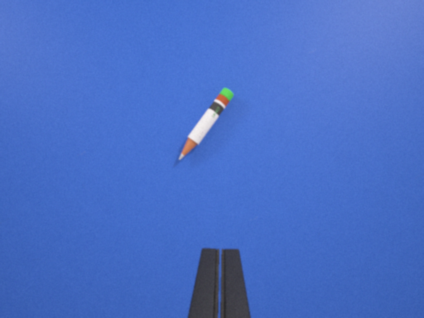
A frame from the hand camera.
1. In the actual world, pixel (367, 118) is how far from the marker at (207, 120)?
8.1 in
2. Camera-to-marker at (207, 120) range?
14.0 in
3. If you measured straight from pixel (413, 16) to pixel (344, 239) with a ruler, what would you get?
12.3 in
